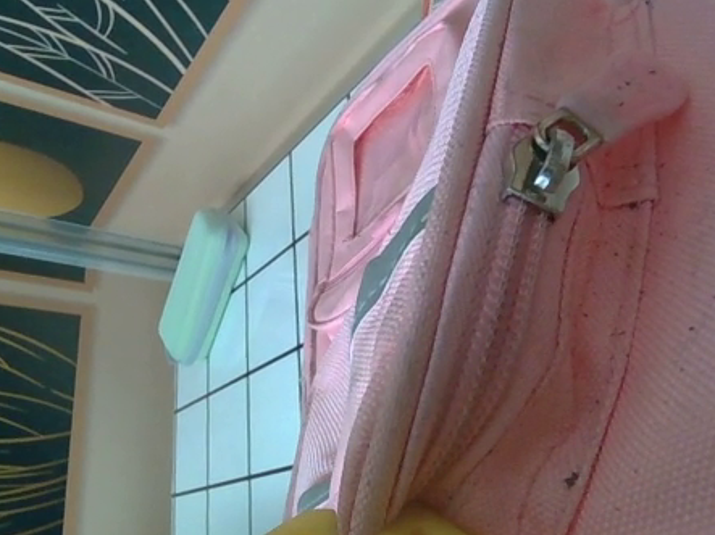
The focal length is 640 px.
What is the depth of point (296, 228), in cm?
59.1
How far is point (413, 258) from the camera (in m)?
0.08
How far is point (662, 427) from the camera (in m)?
0.09
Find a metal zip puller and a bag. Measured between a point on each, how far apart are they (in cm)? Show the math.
Metal zip puller: at (546, 157), depth ≈ 8.7 cm
Bag: at (604, 369), depth ≈ 9.6 cm
Gap across the image ≈ 3.2 cm
Depth gap = 9.6 − 8.7 = 0.9 cm
Total distance = √(gap across the image² + depth gap²) = √(3.2² + 0.9²) = 3.3 cm
